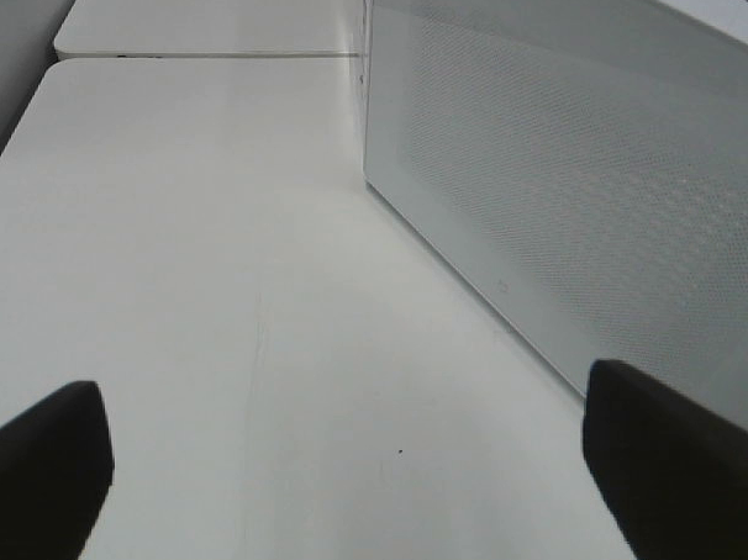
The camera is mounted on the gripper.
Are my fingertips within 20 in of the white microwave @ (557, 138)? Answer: Yes.
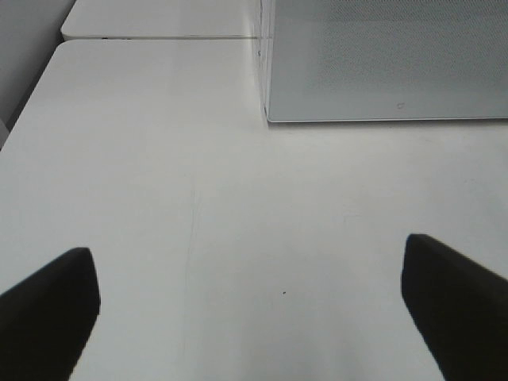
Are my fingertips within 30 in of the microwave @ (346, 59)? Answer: Yes.
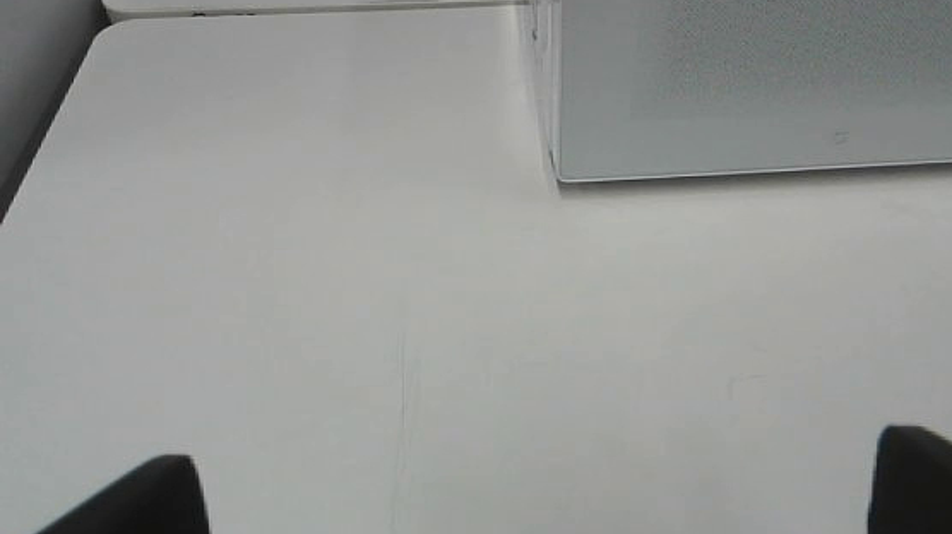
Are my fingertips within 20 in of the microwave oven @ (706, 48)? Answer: Yes.
